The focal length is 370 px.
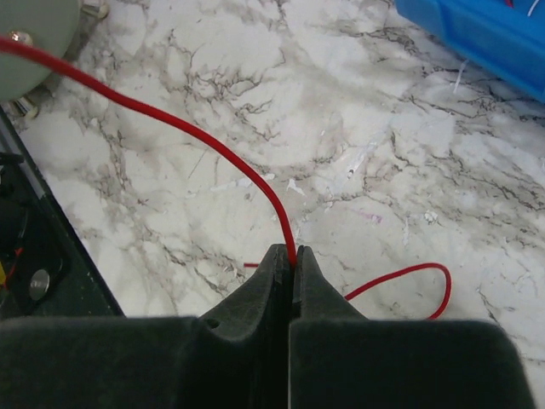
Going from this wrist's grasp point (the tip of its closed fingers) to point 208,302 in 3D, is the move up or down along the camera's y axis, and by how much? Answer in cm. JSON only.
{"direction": "down", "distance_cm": 5.4}

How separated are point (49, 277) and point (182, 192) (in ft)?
0.552

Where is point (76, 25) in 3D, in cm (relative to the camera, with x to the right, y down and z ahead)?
(-22.7, -20.8, 45.0)

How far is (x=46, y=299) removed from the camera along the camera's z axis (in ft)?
1.250

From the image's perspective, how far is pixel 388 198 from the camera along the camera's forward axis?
0.231 m

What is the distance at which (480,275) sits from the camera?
0.634 feet

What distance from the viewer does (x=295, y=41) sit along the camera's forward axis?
0.307 m

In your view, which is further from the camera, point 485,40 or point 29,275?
point 29,275

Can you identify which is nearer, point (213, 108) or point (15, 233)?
point (213, 108)

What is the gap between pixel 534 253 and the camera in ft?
0.599

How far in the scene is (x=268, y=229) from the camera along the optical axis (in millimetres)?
272

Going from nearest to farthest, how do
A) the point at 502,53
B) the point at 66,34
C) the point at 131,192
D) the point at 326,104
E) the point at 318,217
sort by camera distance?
the point at 502,53
the point at 318,217
the point at 326,104
the point at 131,192
the point at 66,34

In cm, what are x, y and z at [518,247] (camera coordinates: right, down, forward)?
(13.3, 2.3, 18.7)

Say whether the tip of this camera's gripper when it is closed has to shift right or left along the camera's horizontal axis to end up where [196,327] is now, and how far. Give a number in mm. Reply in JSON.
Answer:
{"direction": "left", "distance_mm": 17}

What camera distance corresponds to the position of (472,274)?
19.5 centimetres

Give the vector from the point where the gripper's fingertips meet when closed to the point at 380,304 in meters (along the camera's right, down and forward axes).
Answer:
(0.056, 0.041, 0.068)

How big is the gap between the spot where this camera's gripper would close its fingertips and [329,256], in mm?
99

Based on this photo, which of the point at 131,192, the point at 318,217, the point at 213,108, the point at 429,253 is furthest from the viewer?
the point at 131,192

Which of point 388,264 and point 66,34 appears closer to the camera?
point 388,264

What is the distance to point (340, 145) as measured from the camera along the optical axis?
260 mm

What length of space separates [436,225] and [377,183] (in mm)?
47

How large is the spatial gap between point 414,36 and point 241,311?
0.808ft

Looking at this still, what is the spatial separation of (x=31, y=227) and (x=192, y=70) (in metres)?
0.239

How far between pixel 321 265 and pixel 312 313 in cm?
16.8

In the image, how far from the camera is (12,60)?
432 millimetres

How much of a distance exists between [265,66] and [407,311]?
0.226 m

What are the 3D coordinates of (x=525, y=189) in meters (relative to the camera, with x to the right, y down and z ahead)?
(0.141, -0.008, 0.192)
